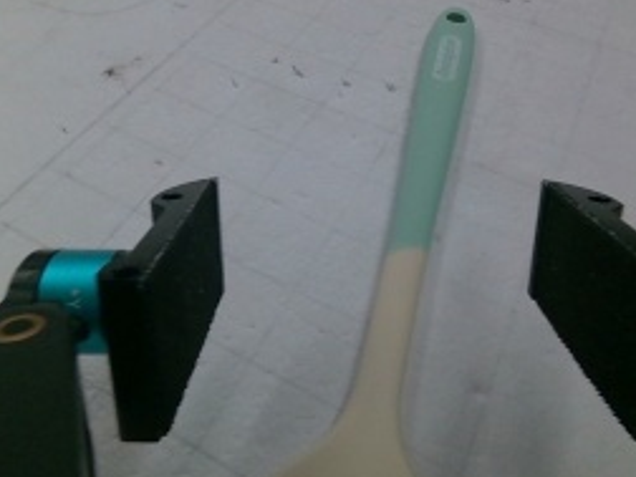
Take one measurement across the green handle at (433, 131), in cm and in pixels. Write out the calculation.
True span ≈ 1.3 cm
Endpoints: (410, 127), (455, 135)
Apparent span = sqrt((455 - 410)^2 + (135 - 127)^2) = 46 px
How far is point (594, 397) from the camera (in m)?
0.116
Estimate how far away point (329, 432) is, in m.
0.108
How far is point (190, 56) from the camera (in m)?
0.182
